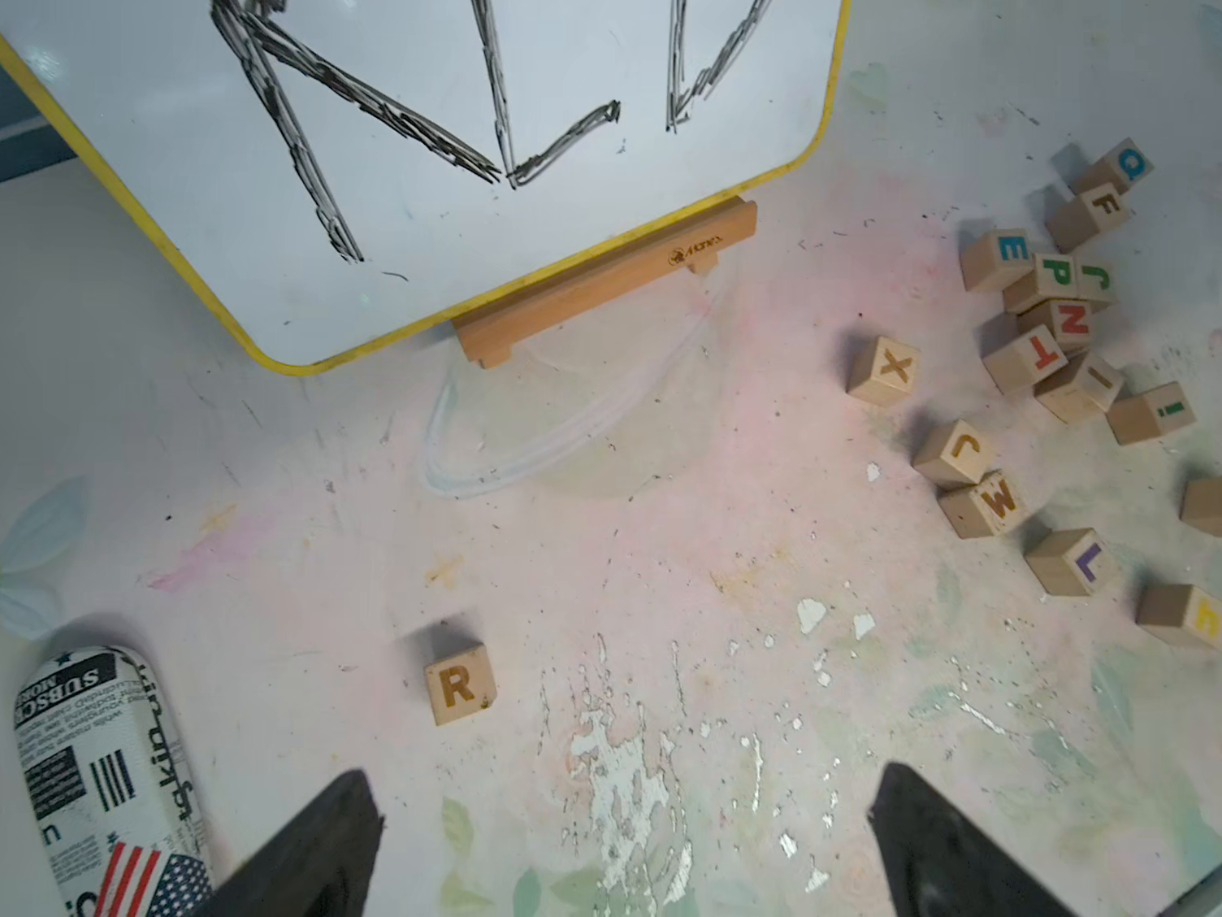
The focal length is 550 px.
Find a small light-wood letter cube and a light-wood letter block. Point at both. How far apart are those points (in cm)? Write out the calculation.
Small light-wood letter cube: at (1072, 562), depth ≈ 33.7 cm
Light-wood letter block: at (1185, 617), depth ≈ 33.9 cm
Offset in the image plane ≈ 7.9 cm
Depth offset = 33.9 - 33.7 = 0.2 cm
Straight-line distance = √(offset in the image plane² + depth offset²) = √(7.9² + 0.2²) = 7.9 cm
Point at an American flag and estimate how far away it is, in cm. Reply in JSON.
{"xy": [150, 884], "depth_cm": 26.0}
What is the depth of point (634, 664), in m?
0.33
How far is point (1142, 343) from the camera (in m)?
0.41
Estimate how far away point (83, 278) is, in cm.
33.8
